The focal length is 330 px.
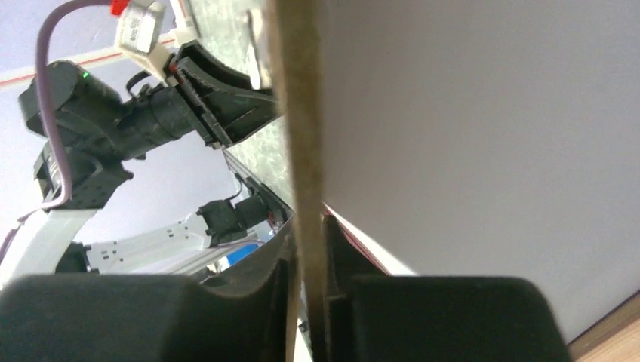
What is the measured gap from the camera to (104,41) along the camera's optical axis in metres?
0.711

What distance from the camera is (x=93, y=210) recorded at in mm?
386

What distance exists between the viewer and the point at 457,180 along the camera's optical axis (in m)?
0.226

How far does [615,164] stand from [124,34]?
1.192 feet

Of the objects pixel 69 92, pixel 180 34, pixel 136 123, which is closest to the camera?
pixel 69 92

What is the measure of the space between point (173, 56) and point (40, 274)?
1.100ft

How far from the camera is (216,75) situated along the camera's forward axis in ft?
1.178

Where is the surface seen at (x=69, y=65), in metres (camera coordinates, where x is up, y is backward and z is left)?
(0.103, -0.293, 0.232)

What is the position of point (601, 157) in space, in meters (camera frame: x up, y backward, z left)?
(0.010, -0.147, -0.125)

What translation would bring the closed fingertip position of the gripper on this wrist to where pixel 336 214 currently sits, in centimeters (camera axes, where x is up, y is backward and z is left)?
(-2.8, -28.6, -1.9)

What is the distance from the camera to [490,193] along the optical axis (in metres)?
0.207

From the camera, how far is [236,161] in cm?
85.2

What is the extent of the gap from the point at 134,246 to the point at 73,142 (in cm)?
29.9

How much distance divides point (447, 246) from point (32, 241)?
46.3 centimetres

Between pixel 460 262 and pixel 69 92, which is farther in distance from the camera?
pixel 69 92

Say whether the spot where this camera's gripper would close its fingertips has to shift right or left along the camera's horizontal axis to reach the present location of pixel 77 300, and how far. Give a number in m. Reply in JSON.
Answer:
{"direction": "left", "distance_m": 0.019}

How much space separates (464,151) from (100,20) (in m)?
0.819

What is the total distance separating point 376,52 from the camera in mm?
242

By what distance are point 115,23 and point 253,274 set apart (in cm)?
85.6

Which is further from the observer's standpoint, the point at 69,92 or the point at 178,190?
the point at 178,190

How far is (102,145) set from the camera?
0.342m

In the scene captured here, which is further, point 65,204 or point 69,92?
point 65,204

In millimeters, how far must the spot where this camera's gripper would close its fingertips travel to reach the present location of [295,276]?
58

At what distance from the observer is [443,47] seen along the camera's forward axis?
0.192 metres

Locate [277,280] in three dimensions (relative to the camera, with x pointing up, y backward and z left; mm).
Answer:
(-23, -75, 11)

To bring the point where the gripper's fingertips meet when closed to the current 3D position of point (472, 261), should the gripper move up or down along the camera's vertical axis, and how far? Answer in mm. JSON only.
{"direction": "down", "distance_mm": 44}

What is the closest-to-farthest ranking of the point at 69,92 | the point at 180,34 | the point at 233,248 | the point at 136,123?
the point at 69,92 → the point at 136,123 → the point at 180,34 → the point at 233,248
